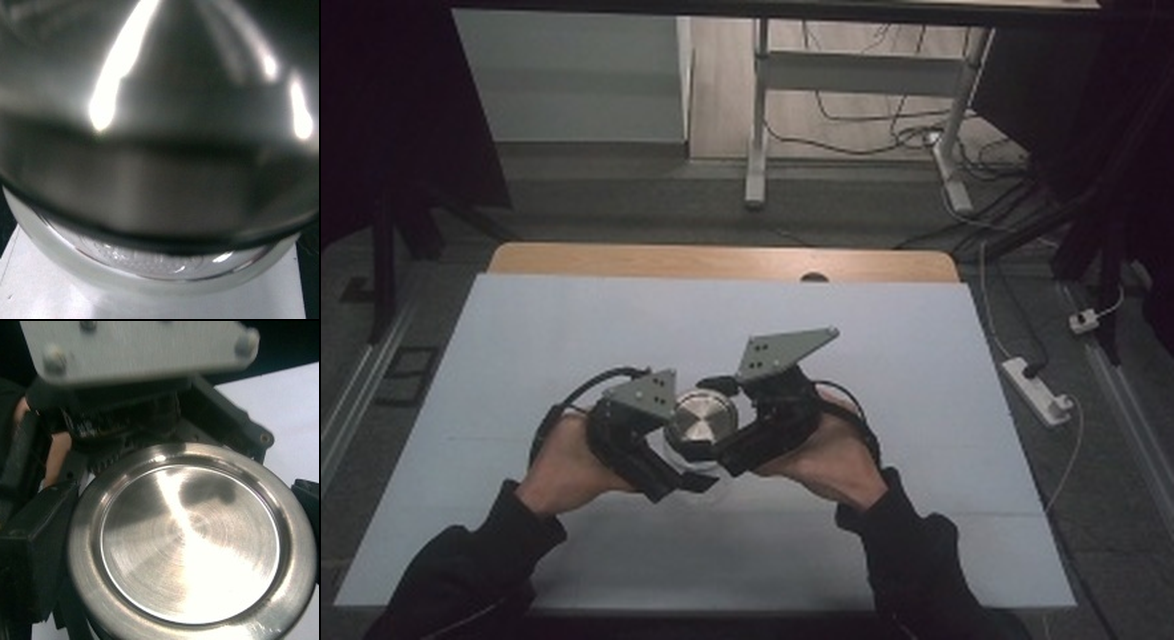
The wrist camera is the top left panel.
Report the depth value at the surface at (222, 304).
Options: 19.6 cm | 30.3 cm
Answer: 19.6 cm
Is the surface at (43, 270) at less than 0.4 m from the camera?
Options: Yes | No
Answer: Yes
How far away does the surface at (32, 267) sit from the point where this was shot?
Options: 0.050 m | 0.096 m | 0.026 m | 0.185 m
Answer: 0.185 m
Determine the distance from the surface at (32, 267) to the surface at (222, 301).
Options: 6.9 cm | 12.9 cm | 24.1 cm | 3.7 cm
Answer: 12.9 cm
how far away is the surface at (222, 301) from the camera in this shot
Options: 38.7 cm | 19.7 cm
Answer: 19.7 cm
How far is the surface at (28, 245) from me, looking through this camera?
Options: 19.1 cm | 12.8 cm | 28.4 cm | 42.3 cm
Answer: 19.1 cm
